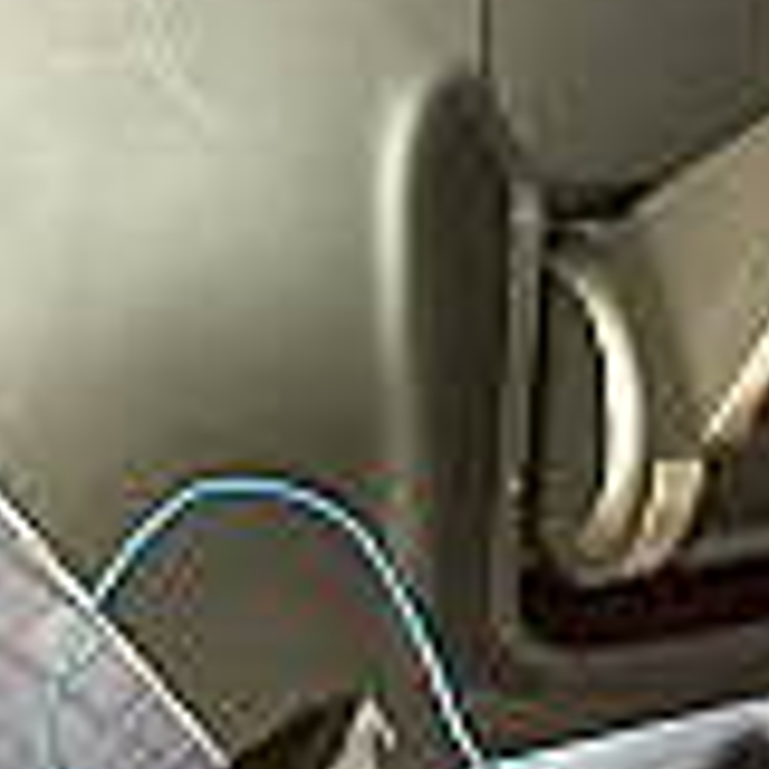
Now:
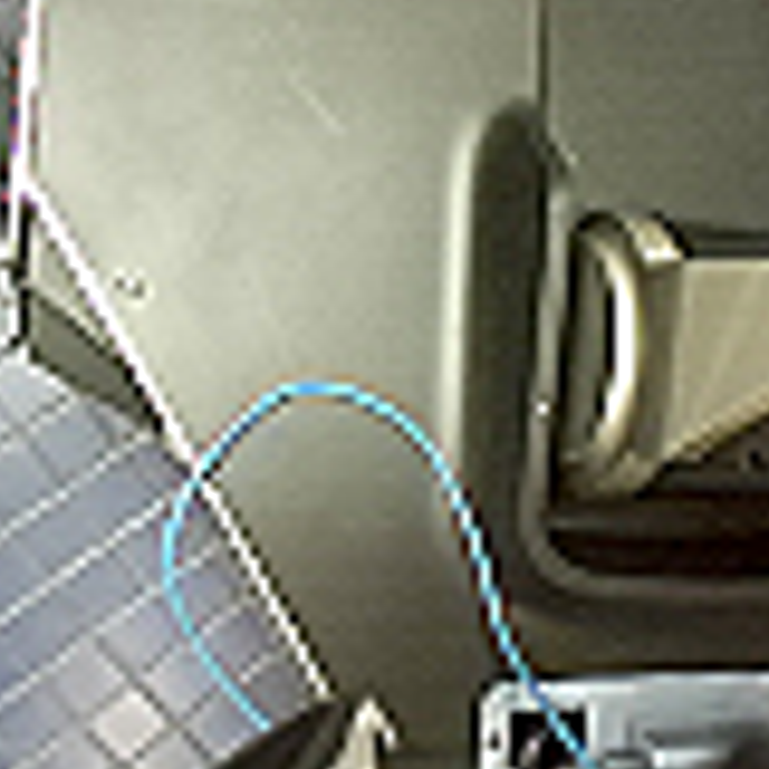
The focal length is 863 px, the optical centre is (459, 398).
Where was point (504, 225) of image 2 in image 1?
[450, 245]
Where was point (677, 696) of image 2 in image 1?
[663, 746]
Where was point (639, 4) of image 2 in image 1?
out of view
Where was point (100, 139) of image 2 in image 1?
out of view
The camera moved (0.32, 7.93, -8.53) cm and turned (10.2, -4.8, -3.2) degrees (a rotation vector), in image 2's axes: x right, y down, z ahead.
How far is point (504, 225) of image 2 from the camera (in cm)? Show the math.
Match in image 1: (450, 245)
Lens distortion: small
Without the rotation = (450, 245) rotated by (-10.2, 4.8, 3.2) degrees = (526, 402)
Disparity in y = 402 - 225 = 177 px
Pixels from centre = 402 - 398 = 4 px
Depth = (focal length · move down - pixels from centre · move ahead) / disparity = (863 · 7.93 - 4 · (-8.53)) / 177 = (6843.59 - (-34.12)) / 177 = 6877.71 / 177 = 38.9 cm
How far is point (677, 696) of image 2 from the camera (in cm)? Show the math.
Match in image 1: (663, 746)
Lens distortion: small
Without the rotation = (663, 746) rotated by (-10.2, 4.8, 3.2) degrees = (738, 967)
Disparity in y = 967 - 696 = 271 px
Pixels from centre = 967 - 398 = 569 px
Depth = (focal length · move down - pixels from centre · move ahead) / disparity = (863 · 7.93 - 569 · (-8.53)) / 271 = (6843.59 - (-4853.57)) / 271 = 11697.16 / 271 = 43.2 cm
